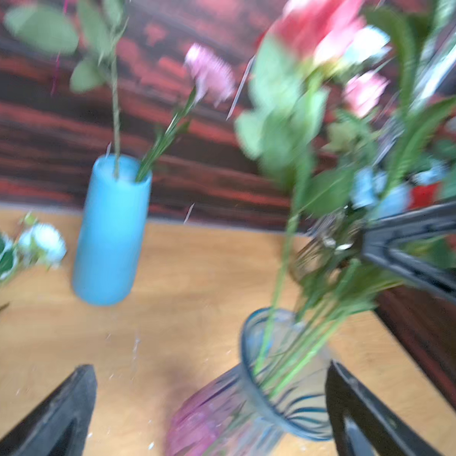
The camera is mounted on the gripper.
1. Would the pink carnation at <212, 73> be too far away for the gripper fingertips to reach if they can move at most 60 cm in a straight line?
Nope.
2. vertically in the picture, does the blue vase at <116, 205> go down or up to reach the pink carnation at <212, 73>?
Up.
3. hey, in this photo is the pink carnation at <212, 73> on the left or right side of the blue vase at <116, 205>?
Right.
